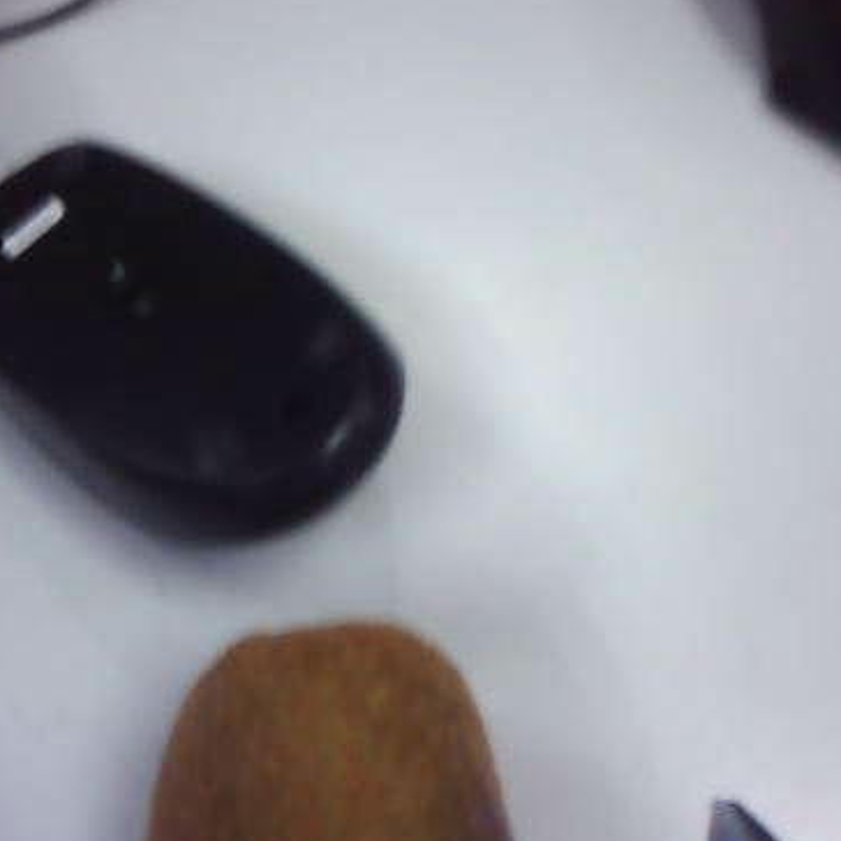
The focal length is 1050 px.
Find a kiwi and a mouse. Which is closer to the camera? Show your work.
Kiwi: pixel (329, 814), depth: about 12.8 cm
Mouse: pixel (181, 356), depth: about 17.8 cm
Depths: 12.8 < 17.8
Closer: kiwi
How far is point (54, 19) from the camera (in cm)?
28.3
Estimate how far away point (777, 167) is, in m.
0.253
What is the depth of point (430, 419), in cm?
21.8
